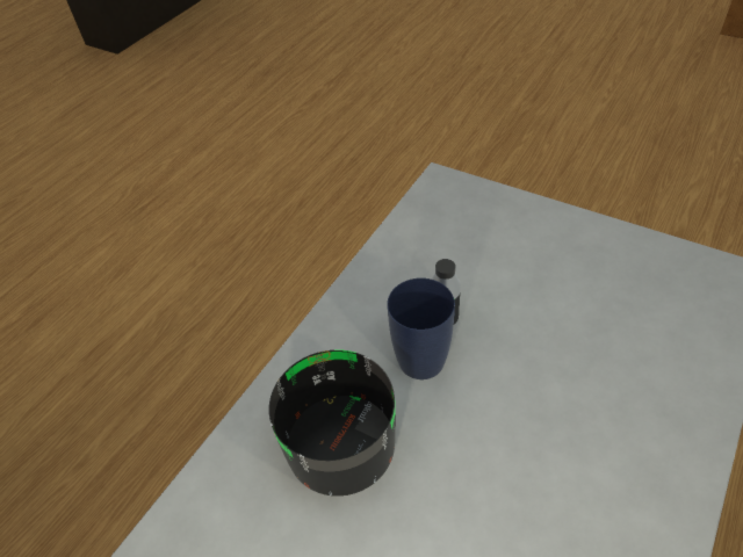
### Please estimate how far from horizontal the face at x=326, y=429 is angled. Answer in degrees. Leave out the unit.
0

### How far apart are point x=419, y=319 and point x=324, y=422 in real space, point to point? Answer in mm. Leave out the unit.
214

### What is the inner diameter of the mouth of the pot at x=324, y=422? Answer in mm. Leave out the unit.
162

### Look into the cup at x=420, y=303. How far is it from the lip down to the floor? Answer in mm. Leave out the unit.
139

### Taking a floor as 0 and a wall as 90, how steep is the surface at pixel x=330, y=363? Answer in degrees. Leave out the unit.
89

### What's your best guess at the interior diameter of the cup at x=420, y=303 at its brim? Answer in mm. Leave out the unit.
93

